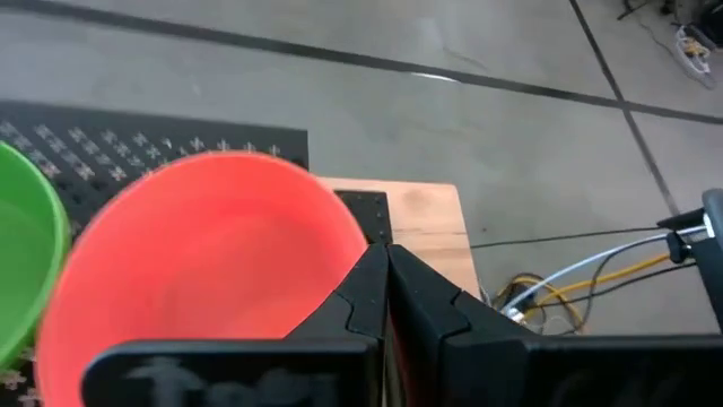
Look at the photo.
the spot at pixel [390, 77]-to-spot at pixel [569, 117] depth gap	0.3 m
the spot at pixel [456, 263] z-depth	0.4 m
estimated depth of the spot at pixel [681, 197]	2.1 m
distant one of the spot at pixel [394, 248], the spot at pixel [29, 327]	the spot at pixel [29, 327]
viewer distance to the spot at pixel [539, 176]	1.8 m
